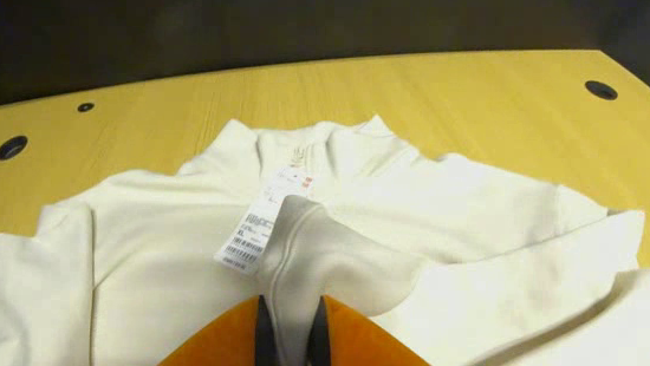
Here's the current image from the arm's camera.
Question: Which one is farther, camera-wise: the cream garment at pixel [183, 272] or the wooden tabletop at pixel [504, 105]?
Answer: the wooden tabletop

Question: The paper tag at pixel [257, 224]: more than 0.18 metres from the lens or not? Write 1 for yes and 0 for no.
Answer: 1

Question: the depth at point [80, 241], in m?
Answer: 0.273 metres

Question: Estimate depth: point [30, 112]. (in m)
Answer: 0.442 metres

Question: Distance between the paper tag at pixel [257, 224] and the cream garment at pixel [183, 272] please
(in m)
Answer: 0.074 metres

